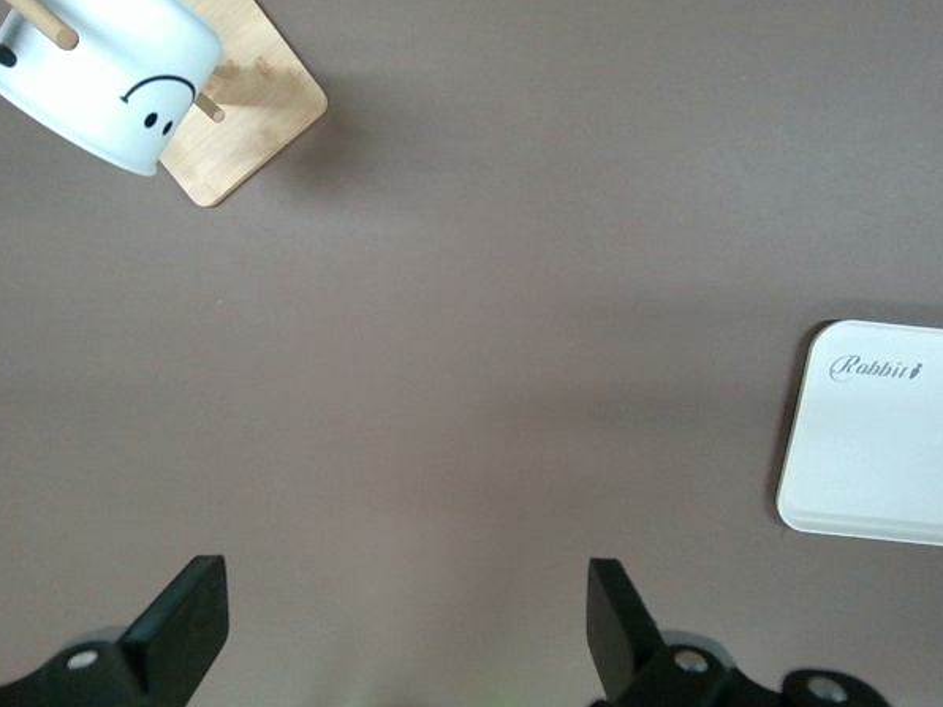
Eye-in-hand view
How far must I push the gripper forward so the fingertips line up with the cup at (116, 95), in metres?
~0.157 metres.

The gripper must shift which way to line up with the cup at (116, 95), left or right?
Left.

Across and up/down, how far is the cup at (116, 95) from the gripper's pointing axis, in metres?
Left: 0.156 metres and up: 0.182 metres.

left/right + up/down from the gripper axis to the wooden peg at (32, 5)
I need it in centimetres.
Left: 16.4 centimetres and up: 20.2 centimetres.

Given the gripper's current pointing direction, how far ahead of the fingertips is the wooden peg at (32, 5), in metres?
~0.110 metres.

